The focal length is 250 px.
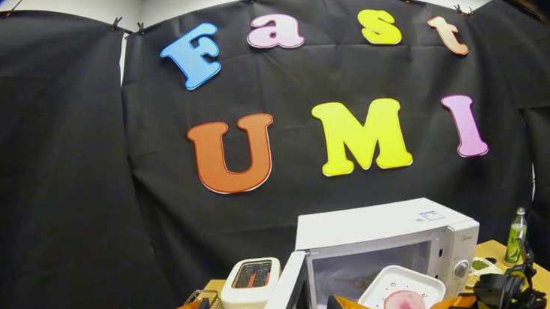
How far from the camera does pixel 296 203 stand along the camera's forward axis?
0.786 meters

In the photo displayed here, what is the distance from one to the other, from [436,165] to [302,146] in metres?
0.514

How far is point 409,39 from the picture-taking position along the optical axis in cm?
82.0

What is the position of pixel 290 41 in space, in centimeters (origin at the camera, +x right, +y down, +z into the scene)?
(5.9, -51.8, 86.6)

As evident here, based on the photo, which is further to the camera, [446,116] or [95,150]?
[446,116]

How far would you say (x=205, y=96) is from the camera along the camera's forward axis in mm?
844

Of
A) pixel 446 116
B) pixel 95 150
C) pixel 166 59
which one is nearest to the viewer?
pixel 95 150

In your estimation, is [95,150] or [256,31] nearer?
[95,150]

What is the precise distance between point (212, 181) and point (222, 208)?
111 millimetres

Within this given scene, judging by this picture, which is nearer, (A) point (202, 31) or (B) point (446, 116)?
(B) point (446, 116)

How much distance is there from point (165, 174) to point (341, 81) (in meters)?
0.747

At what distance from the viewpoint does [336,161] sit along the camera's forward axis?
0.807 meters

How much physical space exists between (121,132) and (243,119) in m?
0.466

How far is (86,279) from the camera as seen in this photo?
1.614ft

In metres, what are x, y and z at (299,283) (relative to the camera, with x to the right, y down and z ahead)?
(0.038, 0.218, 0.312)

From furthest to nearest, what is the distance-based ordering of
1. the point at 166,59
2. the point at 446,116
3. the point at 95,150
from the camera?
the point at 166,59 → the point at 446,116 → the point at 95,150

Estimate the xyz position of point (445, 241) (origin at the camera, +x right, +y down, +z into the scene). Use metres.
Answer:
(0.350, 0.181, 0.369)

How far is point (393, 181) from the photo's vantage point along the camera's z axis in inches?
30.88

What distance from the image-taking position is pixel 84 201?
58.4 centimetres

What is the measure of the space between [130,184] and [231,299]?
2.050ft

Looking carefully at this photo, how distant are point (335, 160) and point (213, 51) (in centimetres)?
67.3

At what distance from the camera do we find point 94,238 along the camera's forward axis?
573mm

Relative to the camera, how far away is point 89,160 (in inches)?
24.96
